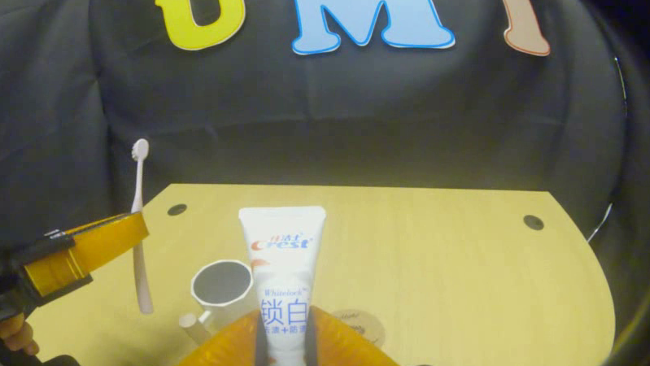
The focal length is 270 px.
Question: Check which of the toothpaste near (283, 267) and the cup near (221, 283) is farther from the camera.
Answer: cup

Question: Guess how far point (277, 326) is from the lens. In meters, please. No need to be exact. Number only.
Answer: 0.11

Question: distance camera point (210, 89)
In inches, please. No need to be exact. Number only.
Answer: 24

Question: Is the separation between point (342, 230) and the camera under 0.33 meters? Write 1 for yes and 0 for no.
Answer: 0

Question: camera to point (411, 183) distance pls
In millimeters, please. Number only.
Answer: 606

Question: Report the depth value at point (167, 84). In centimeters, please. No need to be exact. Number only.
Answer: 62

